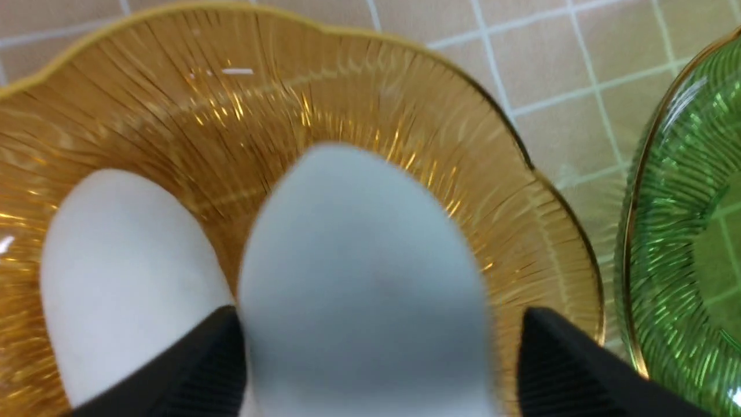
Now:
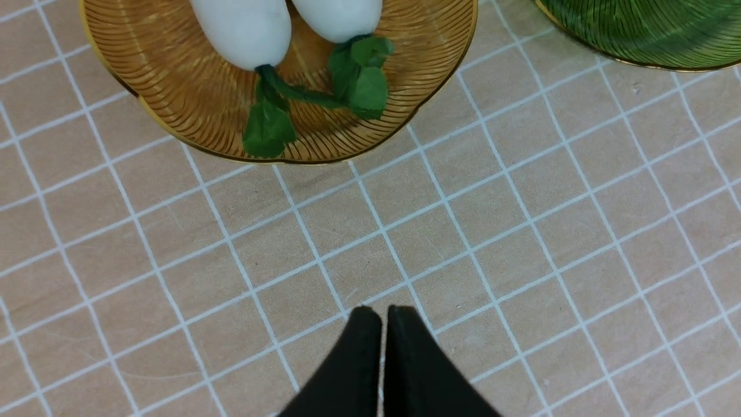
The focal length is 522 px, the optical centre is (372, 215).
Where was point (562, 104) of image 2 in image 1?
out of view
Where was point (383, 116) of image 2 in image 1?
out of view
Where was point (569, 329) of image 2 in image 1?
out of view
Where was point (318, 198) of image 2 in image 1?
out of view
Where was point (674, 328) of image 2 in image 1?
out of view
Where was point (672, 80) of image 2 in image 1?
out of view
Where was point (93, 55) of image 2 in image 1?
out of view
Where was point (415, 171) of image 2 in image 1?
out of view
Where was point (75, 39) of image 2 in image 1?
out of view
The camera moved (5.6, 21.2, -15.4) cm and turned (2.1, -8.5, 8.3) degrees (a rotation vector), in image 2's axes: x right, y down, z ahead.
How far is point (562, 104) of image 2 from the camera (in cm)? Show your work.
Match in image 1: out of view, so can't triangulate
Estimated depth ≈ 37.4 cm
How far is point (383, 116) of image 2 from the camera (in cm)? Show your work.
Match in image 1: out of view, so can't triangulate
Estimated depth ≈ 34.4 cm
